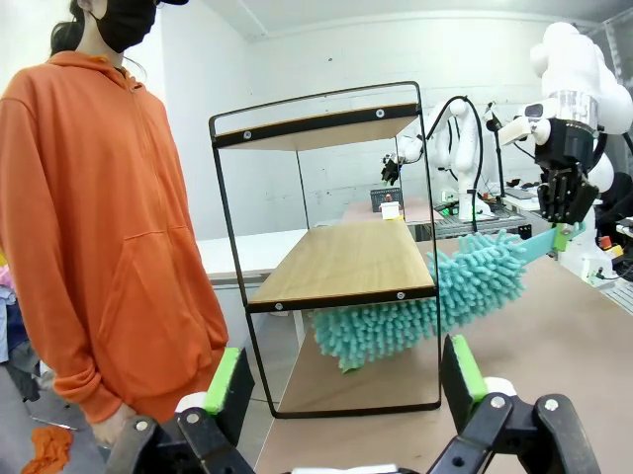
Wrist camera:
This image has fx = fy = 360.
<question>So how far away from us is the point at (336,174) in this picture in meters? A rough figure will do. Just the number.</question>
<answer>3.6</answer>
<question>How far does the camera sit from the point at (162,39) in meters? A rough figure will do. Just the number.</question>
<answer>1.7</answer>
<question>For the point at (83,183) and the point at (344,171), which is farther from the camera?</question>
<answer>point at (344,171)</answer>
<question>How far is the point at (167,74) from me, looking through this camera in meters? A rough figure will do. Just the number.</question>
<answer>1.8</answer>
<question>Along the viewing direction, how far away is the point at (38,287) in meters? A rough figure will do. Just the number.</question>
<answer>0.4</answer>
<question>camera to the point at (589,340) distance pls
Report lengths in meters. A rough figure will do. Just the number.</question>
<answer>0.4</answer>
